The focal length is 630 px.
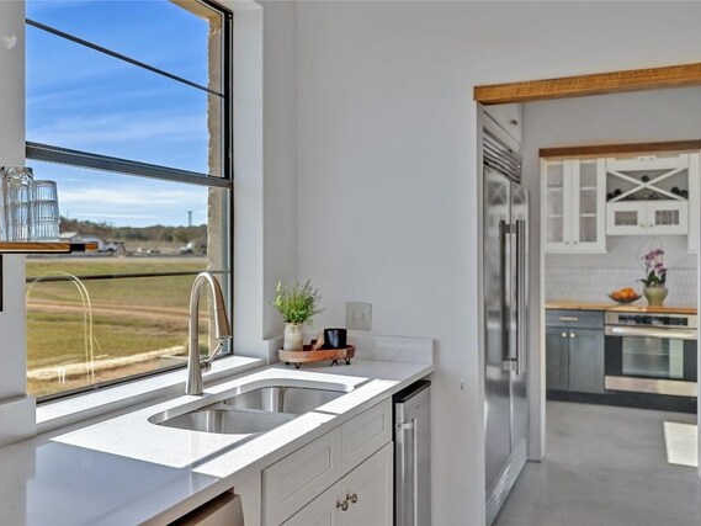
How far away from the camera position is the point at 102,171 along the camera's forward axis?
2056 mm

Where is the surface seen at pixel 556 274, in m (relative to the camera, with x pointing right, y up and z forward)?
(2.08, -0.11, 6.37)

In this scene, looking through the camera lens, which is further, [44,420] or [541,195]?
[541,195]

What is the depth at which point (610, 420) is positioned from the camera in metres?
5.12

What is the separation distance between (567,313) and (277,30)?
12.7 ft

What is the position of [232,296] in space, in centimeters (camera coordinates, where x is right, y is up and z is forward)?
(-52, -15, 276)

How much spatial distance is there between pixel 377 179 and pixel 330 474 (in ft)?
4.61

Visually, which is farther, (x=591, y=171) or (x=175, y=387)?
(x=591, y=171)

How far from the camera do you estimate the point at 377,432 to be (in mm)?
2210

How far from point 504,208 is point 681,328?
305 cm

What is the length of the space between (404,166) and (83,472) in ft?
6.09

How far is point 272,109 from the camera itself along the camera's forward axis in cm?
280

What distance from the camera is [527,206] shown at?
4007 millimetres

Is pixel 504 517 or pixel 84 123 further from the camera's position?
pixel 504 517

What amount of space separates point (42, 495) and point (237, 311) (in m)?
1.54

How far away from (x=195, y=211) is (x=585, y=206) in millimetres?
4337

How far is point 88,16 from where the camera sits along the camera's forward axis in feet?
6.62

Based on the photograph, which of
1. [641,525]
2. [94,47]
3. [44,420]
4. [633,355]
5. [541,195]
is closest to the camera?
[44,420]

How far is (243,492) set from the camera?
4.86 ft

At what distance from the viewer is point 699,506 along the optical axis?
11.2 ft

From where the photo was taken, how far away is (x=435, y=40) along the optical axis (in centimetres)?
272

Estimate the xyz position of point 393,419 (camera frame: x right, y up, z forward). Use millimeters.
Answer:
(162, -587, 2360)

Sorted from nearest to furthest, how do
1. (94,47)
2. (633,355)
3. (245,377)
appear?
(94,47) → (245,377) → (633,355)
